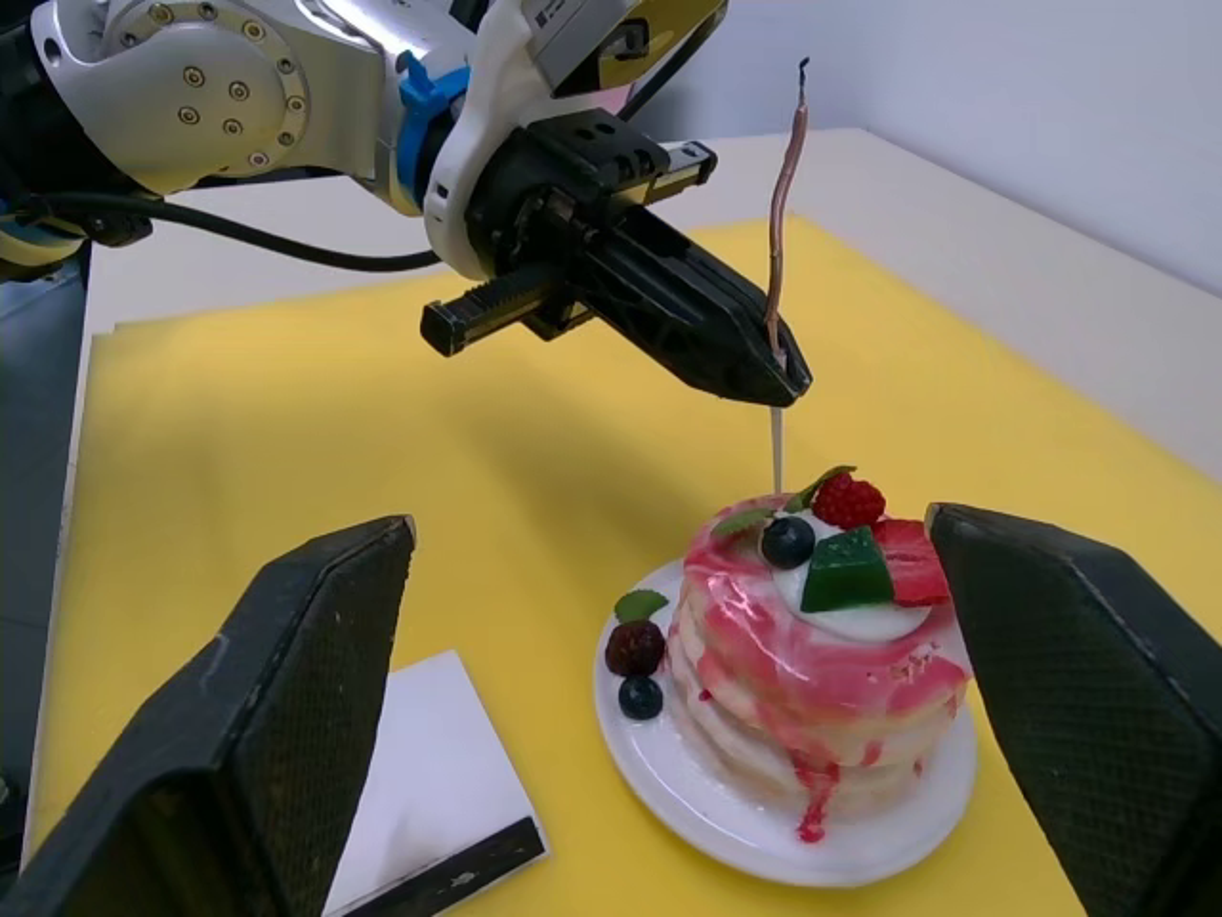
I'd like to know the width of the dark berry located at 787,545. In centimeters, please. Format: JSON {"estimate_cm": 1.4}
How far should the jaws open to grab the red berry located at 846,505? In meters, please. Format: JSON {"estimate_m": 0.018}
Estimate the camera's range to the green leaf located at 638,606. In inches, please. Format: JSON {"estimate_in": 10.4}
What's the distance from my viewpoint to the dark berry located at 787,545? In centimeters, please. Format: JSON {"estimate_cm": 20.3}
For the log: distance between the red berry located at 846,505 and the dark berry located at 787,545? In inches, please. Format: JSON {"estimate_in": 0.9}
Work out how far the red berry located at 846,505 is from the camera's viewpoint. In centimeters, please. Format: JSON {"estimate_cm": 20.9}
